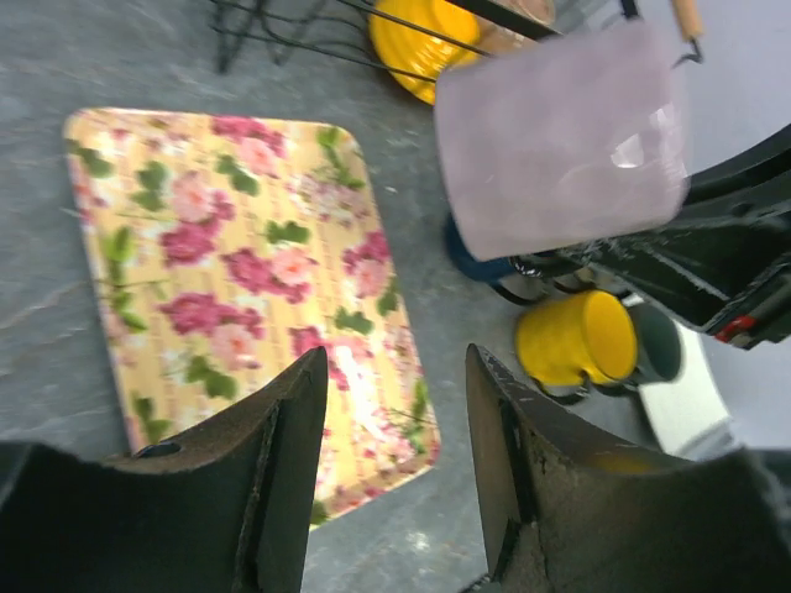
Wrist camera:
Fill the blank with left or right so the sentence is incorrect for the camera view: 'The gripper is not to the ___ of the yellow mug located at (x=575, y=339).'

left

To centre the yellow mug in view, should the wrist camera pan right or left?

right

